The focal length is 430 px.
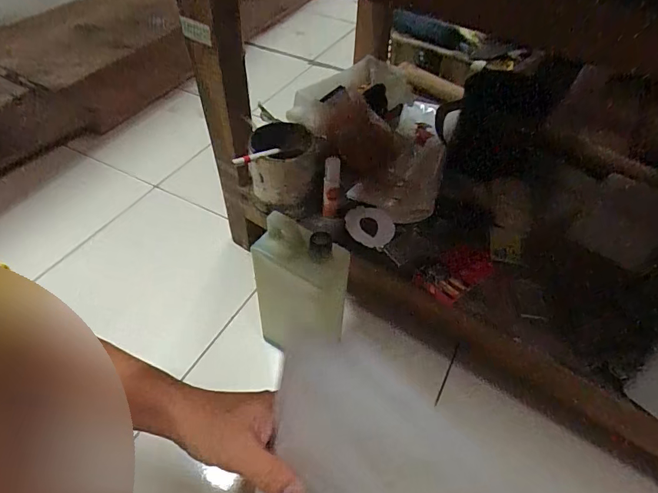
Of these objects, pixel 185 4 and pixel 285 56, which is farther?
pixel 285 56

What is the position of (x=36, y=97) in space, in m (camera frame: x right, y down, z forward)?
(-0.710, -0.362, 1.034)

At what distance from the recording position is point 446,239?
1.869 feet

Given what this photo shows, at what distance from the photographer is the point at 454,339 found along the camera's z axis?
0.50 m

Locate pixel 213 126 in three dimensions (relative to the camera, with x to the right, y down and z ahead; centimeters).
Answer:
(-15.1, -15.8, 55.8)

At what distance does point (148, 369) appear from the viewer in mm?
344

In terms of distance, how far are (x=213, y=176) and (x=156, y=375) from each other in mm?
484

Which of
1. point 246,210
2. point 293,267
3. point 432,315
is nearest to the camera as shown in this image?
point 293,267

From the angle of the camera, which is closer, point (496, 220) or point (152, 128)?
point (496, 220)

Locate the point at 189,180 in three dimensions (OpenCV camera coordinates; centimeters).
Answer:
(-26.4, -12.4, 80.5)

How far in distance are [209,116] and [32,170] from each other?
0.70 meters

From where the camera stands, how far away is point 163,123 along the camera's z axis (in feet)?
3.40

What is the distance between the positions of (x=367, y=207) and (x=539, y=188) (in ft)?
0.72

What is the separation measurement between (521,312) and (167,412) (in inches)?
14.69

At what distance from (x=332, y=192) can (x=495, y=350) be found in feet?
0.90

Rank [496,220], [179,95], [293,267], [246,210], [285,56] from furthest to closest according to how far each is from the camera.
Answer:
[285,56]
[179,95]
[246,210]
[496,220]
[293,267]

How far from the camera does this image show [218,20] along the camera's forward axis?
469 mm

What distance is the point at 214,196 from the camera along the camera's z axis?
77.0cm

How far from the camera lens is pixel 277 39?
1.30 m

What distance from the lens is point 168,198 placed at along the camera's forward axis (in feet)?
2.71

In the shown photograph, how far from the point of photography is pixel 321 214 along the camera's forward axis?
1.911 feet

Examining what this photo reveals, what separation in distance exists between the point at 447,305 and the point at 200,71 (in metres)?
0.43

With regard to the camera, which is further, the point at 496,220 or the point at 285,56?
the point at 285,56
